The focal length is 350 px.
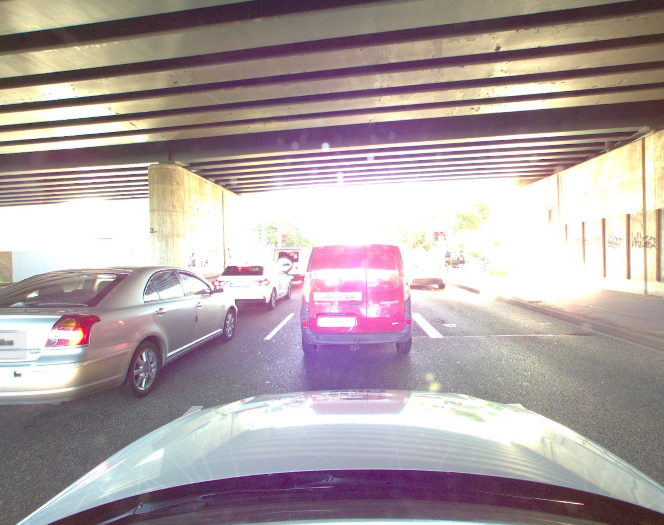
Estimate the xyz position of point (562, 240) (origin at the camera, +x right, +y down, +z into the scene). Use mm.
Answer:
(9564, -891, 13869)

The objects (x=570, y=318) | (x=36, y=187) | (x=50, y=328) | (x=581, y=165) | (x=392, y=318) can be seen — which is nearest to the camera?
(x=50, y=328)

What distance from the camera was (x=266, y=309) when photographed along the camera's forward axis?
34.7 ft

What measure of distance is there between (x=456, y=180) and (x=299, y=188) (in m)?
8.58

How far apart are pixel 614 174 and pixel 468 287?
6.43 meters

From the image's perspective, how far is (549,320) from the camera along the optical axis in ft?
25.4

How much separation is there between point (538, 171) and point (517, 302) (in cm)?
899

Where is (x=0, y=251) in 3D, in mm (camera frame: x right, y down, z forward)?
(-25591, -843, 28600)

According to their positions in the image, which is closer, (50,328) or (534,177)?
(50,328)

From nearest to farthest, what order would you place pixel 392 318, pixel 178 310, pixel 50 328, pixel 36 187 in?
1. pixel 50 328
2. pixel 178 310
3. pixel 392 318
4. pixel 36 187

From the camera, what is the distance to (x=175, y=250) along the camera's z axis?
42.3ft

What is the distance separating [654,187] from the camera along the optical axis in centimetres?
931

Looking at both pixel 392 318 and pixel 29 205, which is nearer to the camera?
pixel 392 318

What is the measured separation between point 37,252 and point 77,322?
34957 millimetres

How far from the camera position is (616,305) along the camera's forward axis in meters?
8.30

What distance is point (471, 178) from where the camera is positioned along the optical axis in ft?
58.2

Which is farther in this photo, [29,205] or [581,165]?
[29,205]

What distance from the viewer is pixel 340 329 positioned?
514 centimetres

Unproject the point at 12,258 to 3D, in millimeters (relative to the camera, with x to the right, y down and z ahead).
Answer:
(-24660, -370, 28603)

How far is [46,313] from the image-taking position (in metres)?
3.37

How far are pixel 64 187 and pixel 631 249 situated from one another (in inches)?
942

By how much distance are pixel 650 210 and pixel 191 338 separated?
12.3 m

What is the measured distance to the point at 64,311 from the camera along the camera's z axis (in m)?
3.47
